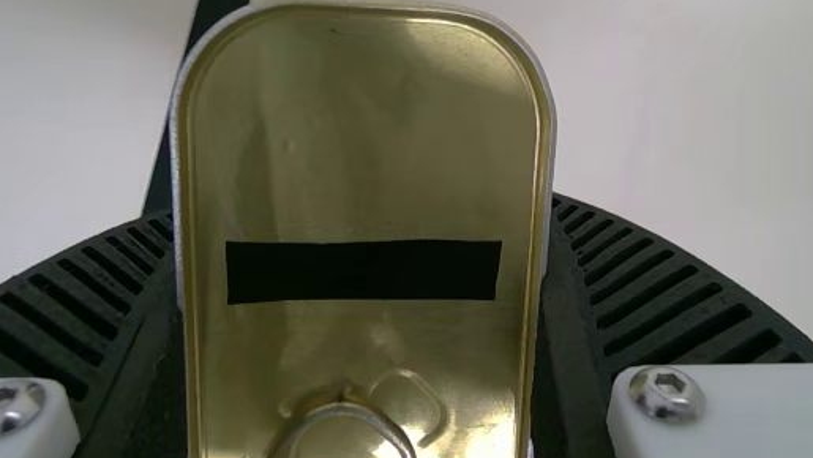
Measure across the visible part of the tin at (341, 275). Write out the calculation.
Real size: about 5.5 cm
Edges: (177, 275), (543, 275)
Size in the image = 543 - 177 = 366 px
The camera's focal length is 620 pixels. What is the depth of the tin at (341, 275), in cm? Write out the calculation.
Distance = focal length * real size / size in the image = 620 * 5.5 / 366 = 9.3 cm
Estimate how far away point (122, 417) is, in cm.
7.0
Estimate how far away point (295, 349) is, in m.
0.094
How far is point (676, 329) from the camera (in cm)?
7.9
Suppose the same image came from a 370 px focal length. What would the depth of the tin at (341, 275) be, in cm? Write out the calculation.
Distance = focal length * real size / size in the image = 370 * 5.5 / 366 = 5.6 cm
